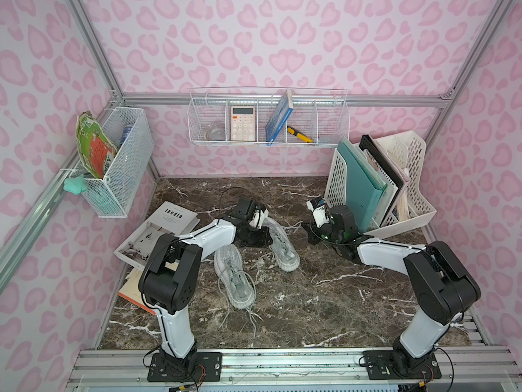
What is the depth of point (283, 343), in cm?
79.3
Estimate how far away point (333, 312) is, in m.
0.85
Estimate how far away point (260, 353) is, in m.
0.78
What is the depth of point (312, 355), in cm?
78.1
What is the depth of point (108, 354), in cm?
78.5
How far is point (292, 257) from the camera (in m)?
0.91
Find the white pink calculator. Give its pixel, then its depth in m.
(242, 118), 0.964 m
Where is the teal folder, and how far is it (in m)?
(366, 187), 0.785 m
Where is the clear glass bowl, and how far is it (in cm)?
(215, 134), 94.6 cm
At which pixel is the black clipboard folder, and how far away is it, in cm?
(367, 143), 91.0 cm
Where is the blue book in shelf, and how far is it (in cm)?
(282, 112), 89.3 cm
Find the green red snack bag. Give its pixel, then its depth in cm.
(95, 149), 76.6 cm
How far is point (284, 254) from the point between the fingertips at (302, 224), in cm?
12.5
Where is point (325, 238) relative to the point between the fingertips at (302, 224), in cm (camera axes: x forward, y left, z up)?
-11.6, -5.9, -3.3
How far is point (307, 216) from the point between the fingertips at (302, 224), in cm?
14.9
